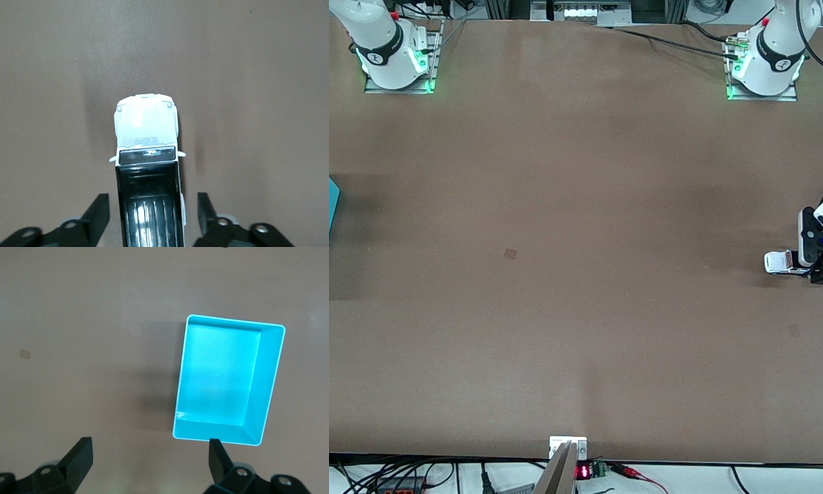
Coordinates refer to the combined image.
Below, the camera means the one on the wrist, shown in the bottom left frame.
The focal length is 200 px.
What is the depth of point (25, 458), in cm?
64.3
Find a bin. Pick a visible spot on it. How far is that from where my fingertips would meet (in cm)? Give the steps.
Where the fingertips would meet: pixel (152, 444), depth ~ 16.4 cm
Bin: pixel (267, 381), depth ~ 51.8 cm
Forward = object depth - fingertip depth = 51.8 - 16.4 = 35.4 cm
Right of the fingertips ~ 27.7 cm
Down from the fingertips ~ -3.4 cm
Total distance = sqrt(forward**2 + right**2 + down**2) = sqrt(35.4**2 + 27.7**2 + (-3.4)**2) = 45.1 cm
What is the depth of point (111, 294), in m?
0.552
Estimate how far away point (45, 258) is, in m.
0.534
